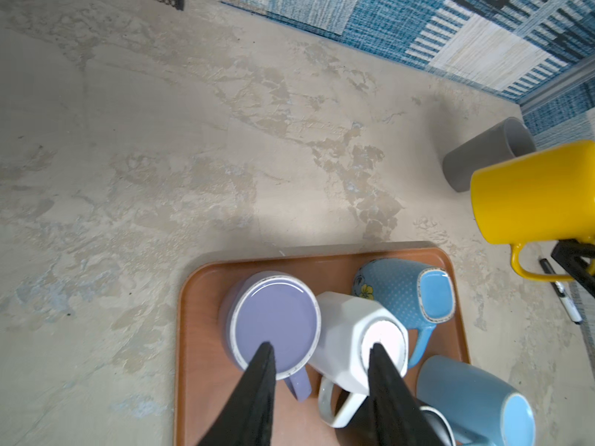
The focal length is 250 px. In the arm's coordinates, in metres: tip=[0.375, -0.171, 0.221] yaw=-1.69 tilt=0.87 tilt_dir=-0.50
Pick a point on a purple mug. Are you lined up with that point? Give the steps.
Purple mug: pixel (268, 307)
Spot straight below the gripper: (266, 331)
Offset right in the picture ≈ 0.000 m
Offset up in the picture ≈ 0.017 m
Picture right, in the arm's axes = (cos(yaw), sin(yaw)) = (cos(-1.69), sin(-1.69)) = (-0.119, -0.993)
Picture up, in the arm's axes = (-sin(yaw), cos(yaw)) = (0.993, -0.119)
Move = offset right · picture right + offset up · picture up = 0.000 · (-0.119, -0.993) + 0.017 · (0.993, -0.119) = (0.017, -0.002) m
Goal = tip + move = (0.375, -0.171) + (0.017, -0.002) = (0.392, -0.173) m
Distance to move = √(0.017² + (-0.002)²) = 0.017 m
Lined up (within 0.02 m)? 0.017 < 0.02, so yes
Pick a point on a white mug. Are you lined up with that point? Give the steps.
White mug: pixel (360, 324)
Spot straight below the gripper: (266, 331)
Offset right in the picture ≈ 0.071 m
Offset up in the picture ≈ 0.003 m
Picture right, in the arm's axes = (cos(yaw), sin(yaw)) = (cos(-1.69), sin(-1.69)) = (-0.119, -0.993)
Picture up, in the arm's axes = (-sin(yaw), cos(yaw)) = (0.993, -0.119)
Move = offset right · picture right + offset up · picture up = 0.071 · (-0.119, -0.993) + 0.003 · (0.993, -0.119) = (-0.005, -0.071) m
Goal = tip + move = (0.375, -0.171) + (-0.005, -0.071) = (0.370, -0.242) m
Distance to move = √((-0.005)² + (-0.071)²) = 0.071 m
Lined up (within 0.02 m)? 0.071 ≥ 0.02, so no
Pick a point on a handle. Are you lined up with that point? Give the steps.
Handle: pixel (338, 420)
Spot straight below the gripper: (266, 331)
Offset right in the picture ≈ 0.079 m
Offset up in the picture ≈ -0.079 m
Picture right, in the arm's axes = (cos(yaw), sin(yaw)) = (cos(-1.69), sin(-1.69)) = (-0.119, -0.993)
Picture up, in the arm's axes = (-sin(yaw), cos(yaw)) = (0.993, -0.119)
Move = offset right · picture right + offset up · picture up = 0.079 · (-0.119, -0.993) + (-0.079) · (0.993, -0.119) = (-0.088, -0.069) m
Goal = tip + move = (0.375, -0.171) + (-0.088, -0.069) = (0.287, -0.240) m
Distance to move = √((-0.088)² + (-0.069)²) = 0.112 m
Lined up (within 0.02 m)? 0.112 ≥ 0.02, so no
